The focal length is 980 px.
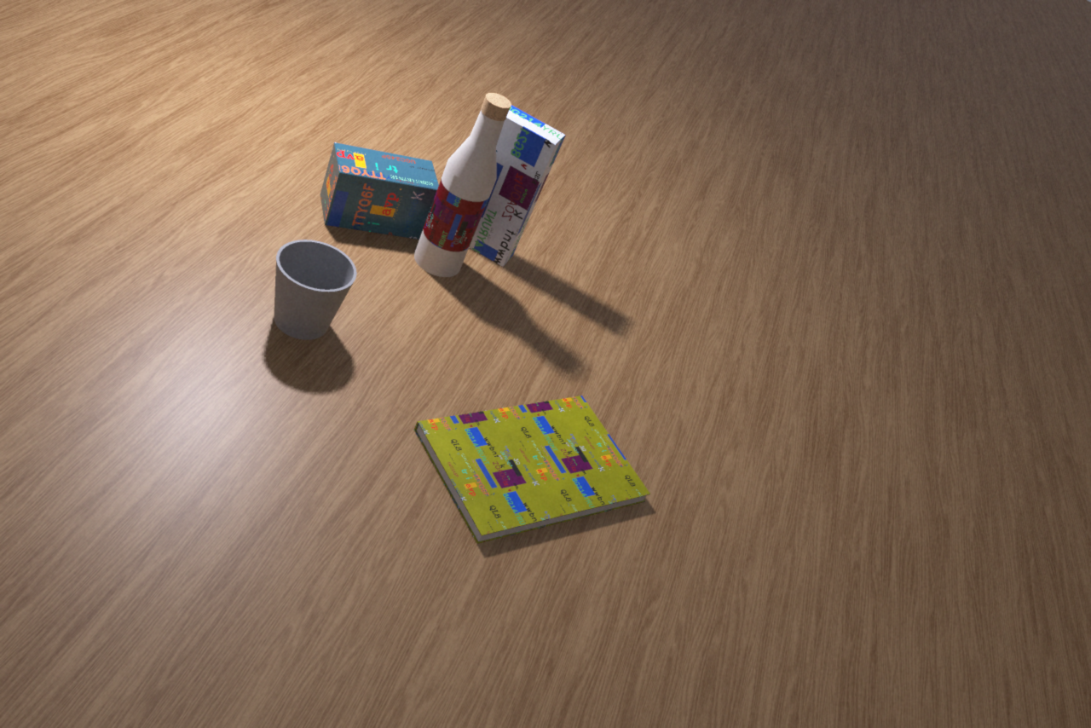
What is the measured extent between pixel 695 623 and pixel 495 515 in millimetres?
221

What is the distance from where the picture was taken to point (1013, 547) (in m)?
1.24

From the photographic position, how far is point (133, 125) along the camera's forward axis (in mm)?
1197

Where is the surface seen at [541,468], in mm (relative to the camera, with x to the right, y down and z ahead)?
(-4, 107, 1009)

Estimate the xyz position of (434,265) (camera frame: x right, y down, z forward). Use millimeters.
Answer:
(-135, -120, 1194)

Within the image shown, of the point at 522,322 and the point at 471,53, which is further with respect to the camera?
the point at 471,53

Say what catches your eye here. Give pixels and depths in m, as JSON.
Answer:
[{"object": "cup", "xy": [305, 303], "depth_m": 0.992}, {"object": "box", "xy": [378, 191], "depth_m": 1.178}]

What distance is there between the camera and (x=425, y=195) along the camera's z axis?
47.21 inches

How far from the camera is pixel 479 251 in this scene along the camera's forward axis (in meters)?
1.27

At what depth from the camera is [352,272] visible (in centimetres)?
102.5

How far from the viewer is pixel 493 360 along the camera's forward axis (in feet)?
3.70

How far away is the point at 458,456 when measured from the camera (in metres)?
0.98

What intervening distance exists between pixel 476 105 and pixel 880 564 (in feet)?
3.04

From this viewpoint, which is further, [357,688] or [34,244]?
[34,244]

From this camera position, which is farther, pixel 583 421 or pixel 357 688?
pixel 583 421

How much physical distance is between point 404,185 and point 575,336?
277 mm

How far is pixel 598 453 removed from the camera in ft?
3.47

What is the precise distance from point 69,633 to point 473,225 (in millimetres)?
632
